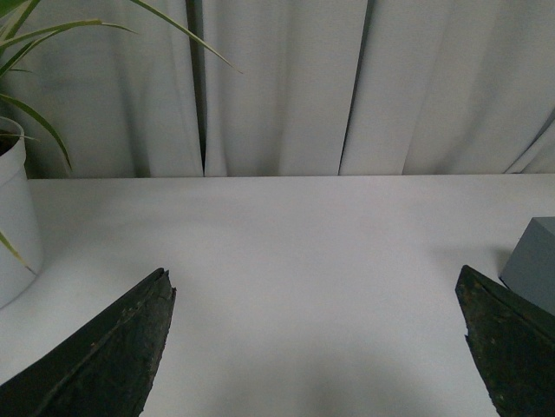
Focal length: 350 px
The potted plant at pixel x=20, y=241 lies ahead of the gripper tips, along the gripper axis, by 18 cm.
Relative to the end effector, the potted plant at pixel x=20, y=241 falls on the left.
